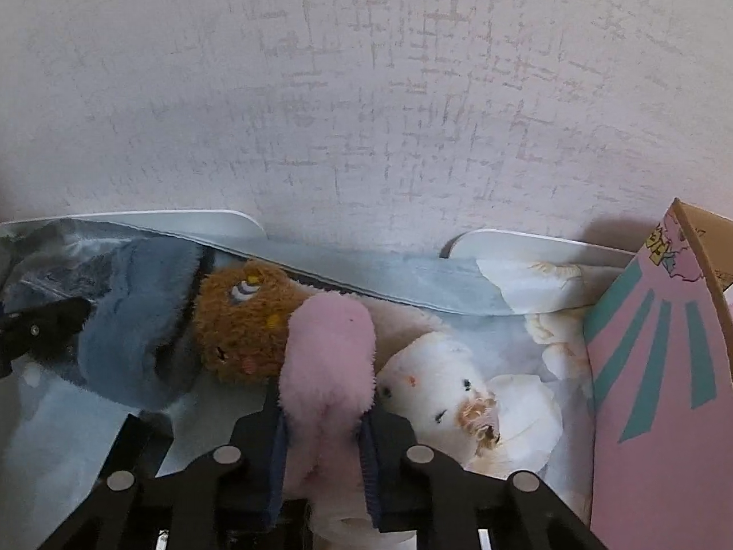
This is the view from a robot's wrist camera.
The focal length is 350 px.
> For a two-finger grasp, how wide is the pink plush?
Around 2.8 cm
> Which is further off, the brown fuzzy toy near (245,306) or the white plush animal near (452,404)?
The brown fuzzy toy
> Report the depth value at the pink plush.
Around 10.1 cm
